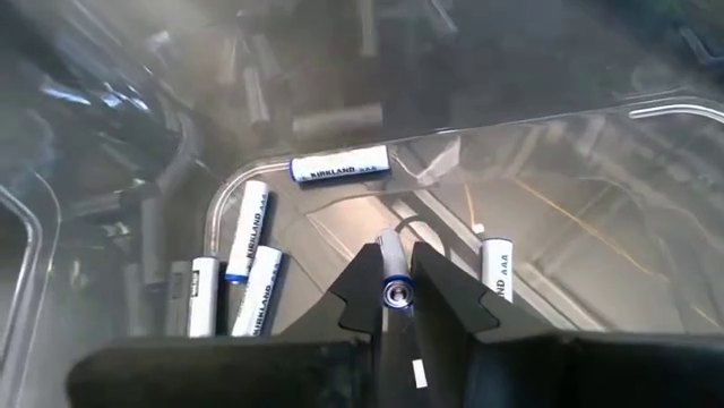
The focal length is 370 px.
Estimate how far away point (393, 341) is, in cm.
13.9
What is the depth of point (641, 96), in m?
0.159
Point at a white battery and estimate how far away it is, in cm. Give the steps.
Pixel: (496, 251)
Edges: (482, 269), (511, 269)
Apparent size = 511 - 482 = 29 px
True size: about 1.1 cm
Distance = focal length * true size / apparent size = 370 * 1.1 / 29 = 14.0 cm
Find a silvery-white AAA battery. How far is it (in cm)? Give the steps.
Pixel: (255, 198)
Edges: (236, 282), (258, 181)
Apparent size = sqrt((258 - 236)^2 + (282 - 181)^2) = 103 px
True size: about 4.5 cm
Distance = focal length * true size / apparent size = 370 * 4.5 / 103 = 16.2 cm
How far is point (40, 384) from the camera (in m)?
0.161
